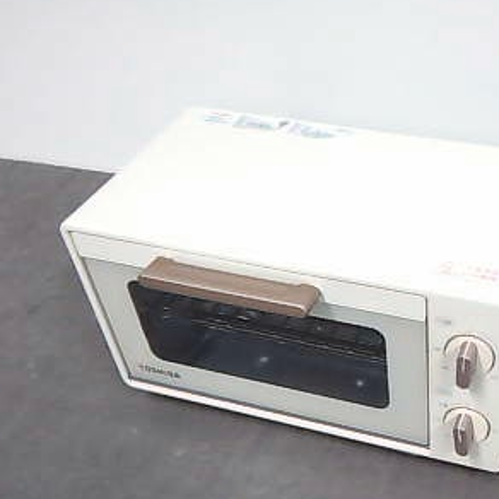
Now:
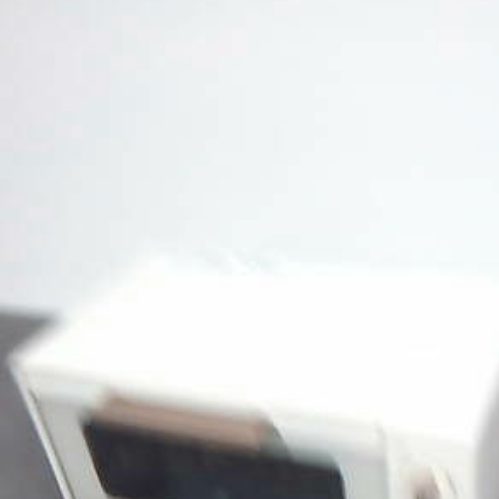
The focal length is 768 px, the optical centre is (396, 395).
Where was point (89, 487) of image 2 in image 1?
[136, 343]
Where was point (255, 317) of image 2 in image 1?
[294, 176]
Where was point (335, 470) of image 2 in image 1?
[378, 334]
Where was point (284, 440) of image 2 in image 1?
[329, 304]
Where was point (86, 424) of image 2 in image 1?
[131, 282]
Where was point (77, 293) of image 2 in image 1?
[99, 141]
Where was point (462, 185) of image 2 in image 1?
out of view
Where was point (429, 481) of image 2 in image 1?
[470, 347]
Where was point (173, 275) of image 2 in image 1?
[207, 130]
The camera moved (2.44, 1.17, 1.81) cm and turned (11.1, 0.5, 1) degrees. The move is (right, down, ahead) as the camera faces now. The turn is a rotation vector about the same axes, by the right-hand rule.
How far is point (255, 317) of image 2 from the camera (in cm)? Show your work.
In image 1: (294, 176)
Lens distortion: small
Corrected for the turn = (294, 176) rotated by (-11.1, -0.5, -1) degrees = (288, 332)
Parallax in x = 288 - 255 = 33 px
Pixels from centre = 288 - 396 = -108 px
Depth = (focal length · move right - pixels from centre · move ahead) / parallax = (768 · 2.44 - (-108) · 1.81) / 33 = (1873.92 - (-195.48)) / 33 = 2069.4 / 33 = 62.7 cm
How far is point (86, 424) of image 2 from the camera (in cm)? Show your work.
In image 1: (131, 282)
Lens distortion: small
Corrected for the turn = (131, 282) rotated by (-11.1, -0.5, -1) degrees = (125, 436)
Parallax in x = 125 - 86 = 39 px
Pixels from centre = 125 - 396 = -271 px
Depth = (focal length · move right - pixels from centre · move ahead) / parallax = (768 · 2.44 - (-271) · 1.81) / 39 = (1873.92 - (-490.51)) / 39 = 2364.43 / 39 = 60.6 cm
